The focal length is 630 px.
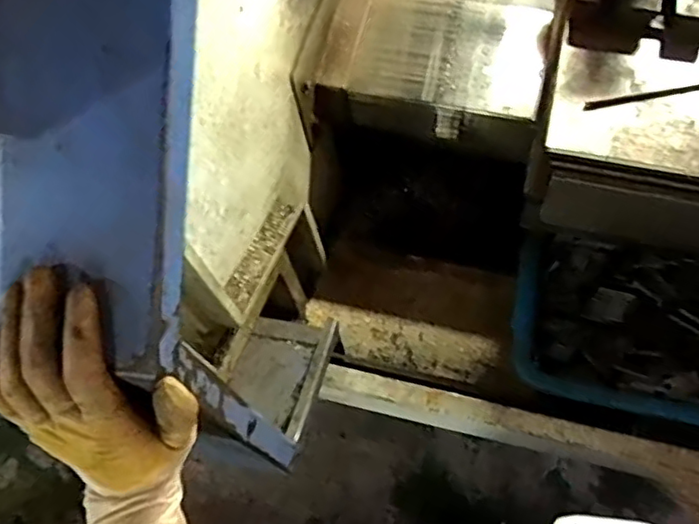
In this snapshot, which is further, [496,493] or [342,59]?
[496,493]

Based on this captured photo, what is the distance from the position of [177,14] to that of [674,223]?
43.4 cm

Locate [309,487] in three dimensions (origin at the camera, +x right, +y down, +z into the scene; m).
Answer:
(-0.087, 0.496, 1.395)

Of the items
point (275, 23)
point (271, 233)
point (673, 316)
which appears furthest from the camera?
point (673, 316)

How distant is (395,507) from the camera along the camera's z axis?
1382 mm

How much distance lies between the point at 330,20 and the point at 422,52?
0.113m

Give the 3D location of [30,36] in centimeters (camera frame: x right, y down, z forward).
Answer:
(-13.8, -9.8, 28.3)

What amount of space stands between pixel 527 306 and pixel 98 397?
49.9cm

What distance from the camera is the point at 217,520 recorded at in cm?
134.9

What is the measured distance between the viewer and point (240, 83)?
0.545 meters

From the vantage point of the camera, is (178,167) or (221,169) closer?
(178,167)

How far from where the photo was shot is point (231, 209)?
22.95 inches

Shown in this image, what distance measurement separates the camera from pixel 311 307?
0.847 m

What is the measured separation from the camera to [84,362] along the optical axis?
288 mm

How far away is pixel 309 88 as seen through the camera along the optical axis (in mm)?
700

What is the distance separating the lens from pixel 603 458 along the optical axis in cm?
64.4

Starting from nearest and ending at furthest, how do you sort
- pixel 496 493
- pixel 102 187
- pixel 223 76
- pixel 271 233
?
pixel 102 187 → pixel 223 76 → pixel 271 233 → pixel 496 493

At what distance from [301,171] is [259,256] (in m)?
0.135

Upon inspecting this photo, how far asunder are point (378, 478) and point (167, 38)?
1.281 m

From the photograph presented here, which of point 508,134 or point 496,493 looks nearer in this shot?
point 508,134

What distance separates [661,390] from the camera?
67.8 centimetres

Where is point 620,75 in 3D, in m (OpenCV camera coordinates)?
(0.238, -0.164, 0.538)

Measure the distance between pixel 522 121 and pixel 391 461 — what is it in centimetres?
94.9
